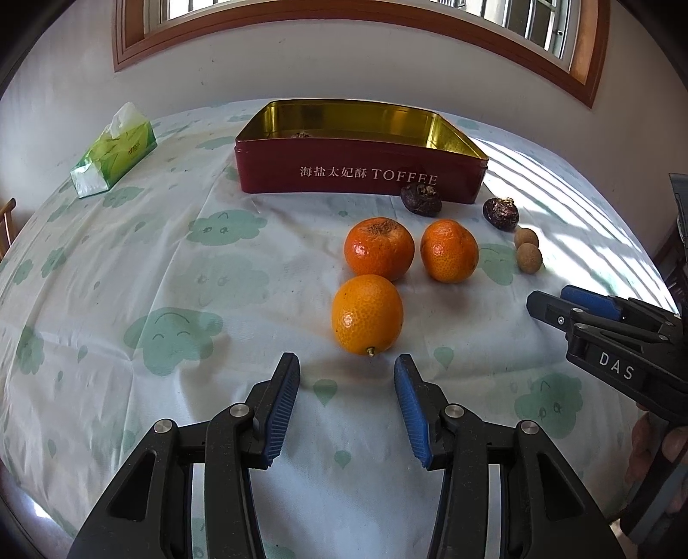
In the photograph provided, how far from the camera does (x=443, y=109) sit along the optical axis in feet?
1.846

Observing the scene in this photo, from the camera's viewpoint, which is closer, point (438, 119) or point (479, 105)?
point (438, 119)

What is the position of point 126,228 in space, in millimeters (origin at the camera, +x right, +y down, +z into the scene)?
(-209, -59, 184)

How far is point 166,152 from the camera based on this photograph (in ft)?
0.959

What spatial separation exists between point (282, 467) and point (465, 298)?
5.67 inches

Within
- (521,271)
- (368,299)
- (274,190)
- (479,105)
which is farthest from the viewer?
(479,105)

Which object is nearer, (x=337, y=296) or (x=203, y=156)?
(x=337, y=296)

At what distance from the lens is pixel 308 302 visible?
0.150 m

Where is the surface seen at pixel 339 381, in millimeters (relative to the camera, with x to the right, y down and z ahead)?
(-3, 44, 123)

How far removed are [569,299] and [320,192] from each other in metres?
0.232

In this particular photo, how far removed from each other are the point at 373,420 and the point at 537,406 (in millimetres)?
101

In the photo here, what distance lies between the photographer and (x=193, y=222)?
18.8cm

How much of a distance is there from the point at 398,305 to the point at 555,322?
4.31 inches

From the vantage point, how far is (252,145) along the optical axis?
0.595 feet

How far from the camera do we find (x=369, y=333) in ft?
0.377

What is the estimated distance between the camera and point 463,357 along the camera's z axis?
0.440 ft

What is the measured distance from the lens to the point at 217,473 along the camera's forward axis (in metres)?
0.048

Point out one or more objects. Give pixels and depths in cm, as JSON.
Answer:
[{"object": "toffee tin", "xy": [361, 172], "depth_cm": 20.8}, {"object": "tablecloth", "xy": [129, 267], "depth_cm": 15.6}]
